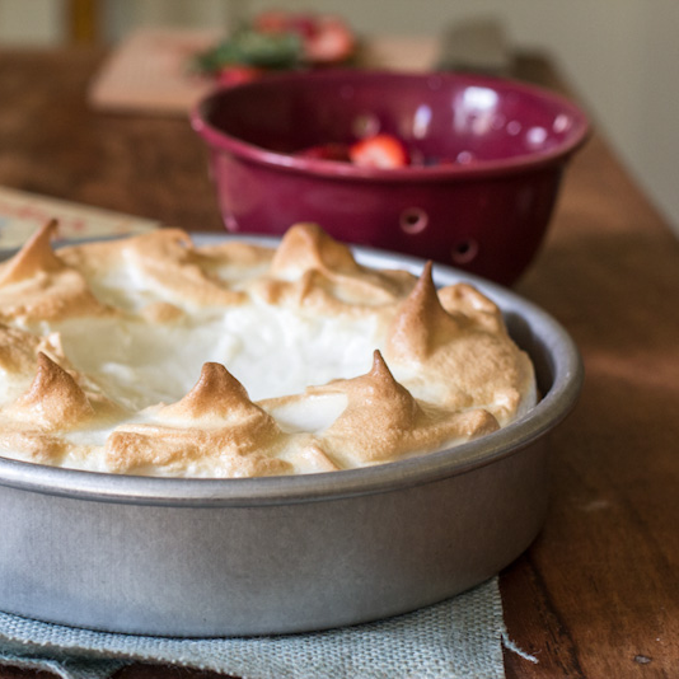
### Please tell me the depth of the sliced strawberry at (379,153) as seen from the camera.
It's roughly 84.7cm from the lens.

